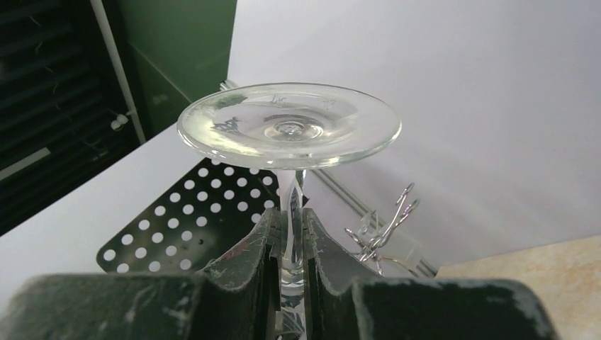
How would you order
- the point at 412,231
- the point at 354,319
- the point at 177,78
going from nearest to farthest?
the point at 354,319 → the point at 412,231 → the point at 177,78

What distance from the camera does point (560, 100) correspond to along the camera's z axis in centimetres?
47.9

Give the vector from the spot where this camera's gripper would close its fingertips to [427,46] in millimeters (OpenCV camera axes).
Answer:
(237, -253, 414)

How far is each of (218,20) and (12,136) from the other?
1.49 m

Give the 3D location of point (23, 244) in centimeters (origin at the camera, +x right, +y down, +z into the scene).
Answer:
(-66.5, 17.4, 72.5)

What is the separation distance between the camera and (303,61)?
79.6cm

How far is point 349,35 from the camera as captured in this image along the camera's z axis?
656 millimetres

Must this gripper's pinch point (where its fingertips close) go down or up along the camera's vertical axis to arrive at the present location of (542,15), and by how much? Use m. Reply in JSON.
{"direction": "up", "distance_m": 0.243}

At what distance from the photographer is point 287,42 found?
0.79m

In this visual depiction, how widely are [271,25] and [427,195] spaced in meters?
0.60

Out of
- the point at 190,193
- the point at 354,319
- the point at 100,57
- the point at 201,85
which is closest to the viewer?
the point at 354,319

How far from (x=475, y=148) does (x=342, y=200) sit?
470 mm

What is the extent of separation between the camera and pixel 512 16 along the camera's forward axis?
452 mm

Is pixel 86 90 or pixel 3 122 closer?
pixel 3 122

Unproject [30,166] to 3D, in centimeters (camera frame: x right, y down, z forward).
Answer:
(-171.6, -3.4, 191.8)

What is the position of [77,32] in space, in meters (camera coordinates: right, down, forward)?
(-1.229, -0.767, 1.666)

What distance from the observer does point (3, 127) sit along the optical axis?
1.65m

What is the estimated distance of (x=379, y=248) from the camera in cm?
46.4

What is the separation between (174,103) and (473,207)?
170.0cm

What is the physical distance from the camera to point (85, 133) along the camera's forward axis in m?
2.11

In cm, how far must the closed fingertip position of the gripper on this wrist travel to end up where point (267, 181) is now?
58.5

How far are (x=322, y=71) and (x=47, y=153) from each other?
2.07 metres

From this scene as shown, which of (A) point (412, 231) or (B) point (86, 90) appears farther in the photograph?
(B) point (86, 90)

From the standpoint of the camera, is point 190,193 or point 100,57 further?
point 100,57

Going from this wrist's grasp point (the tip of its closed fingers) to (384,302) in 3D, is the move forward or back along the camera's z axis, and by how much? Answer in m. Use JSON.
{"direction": "back", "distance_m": 0.117}

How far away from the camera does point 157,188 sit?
86.3cm

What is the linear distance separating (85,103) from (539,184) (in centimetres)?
236.1
